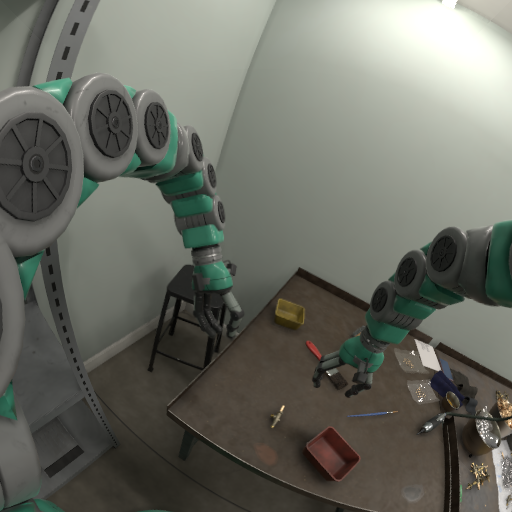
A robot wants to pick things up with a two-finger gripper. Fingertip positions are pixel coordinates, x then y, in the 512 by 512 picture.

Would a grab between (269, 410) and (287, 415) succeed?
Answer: Yes

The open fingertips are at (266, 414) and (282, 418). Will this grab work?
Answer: Yes

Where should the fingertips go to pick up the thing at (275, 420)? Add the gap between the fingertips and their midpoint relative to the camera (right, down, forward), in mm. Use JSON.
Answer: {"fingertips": [[266, 413], [282, 420]], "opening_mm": 48, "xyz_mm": [48, 419, 522]}

